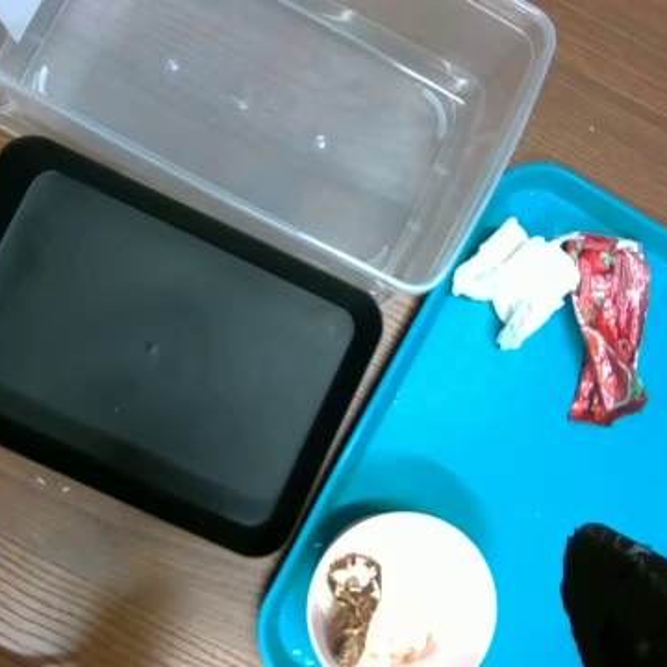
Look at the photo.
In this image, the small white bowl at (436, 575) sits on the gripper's right.
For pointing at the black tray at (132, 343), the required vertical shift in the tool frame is down.
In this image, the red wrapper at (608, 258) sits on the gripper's right.
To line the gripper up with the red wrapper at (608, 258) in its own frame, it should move 23.1 centimeters to the right and 6.4 centimeters down.
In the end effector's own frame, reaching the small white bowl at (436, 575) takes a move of 10.5 centimeters to the right, 24.7 centimeters down and 21.8 centimeters forward.
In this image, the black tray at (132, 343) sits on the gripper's left.
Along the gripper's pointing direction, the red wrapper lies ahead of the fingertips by 33.2 centimeters.
